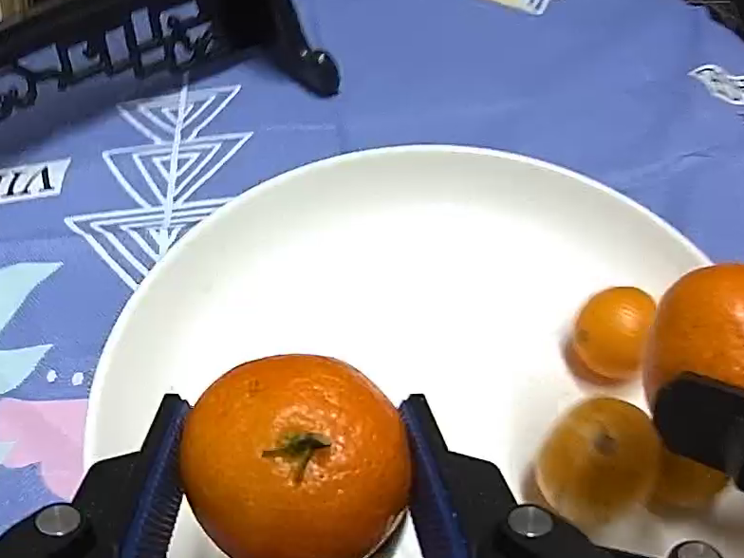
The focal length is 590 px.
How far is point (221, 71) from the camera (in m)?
0.404
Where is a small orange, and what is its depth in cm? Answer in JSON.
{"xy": [291, 454], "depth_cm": 9.1}
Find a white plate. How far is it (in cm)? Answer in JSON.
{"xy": [439, 269], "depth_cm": 24.8}
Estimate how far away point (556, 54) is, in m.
0.387
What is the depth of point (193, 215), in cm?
29.7
